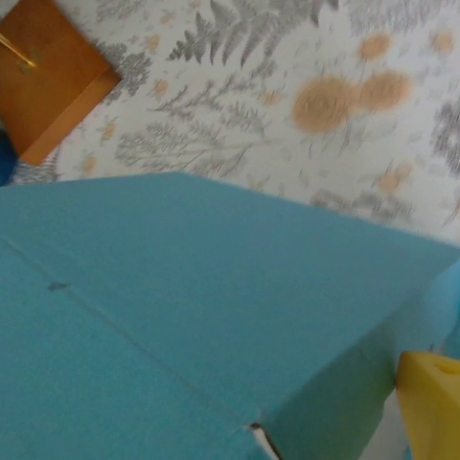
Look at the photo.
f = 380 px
TCP lateral offset to the box at (152, 315) (cm):
left: 2.8
gripper move to the brown wooden block (L/R, U/D, F/B) (cm):
left: 22.3, up: 3.3, forward: 31.0
the box at (152, 315) up/down from approach axis (gripper frame) (cm):
up: 1.9
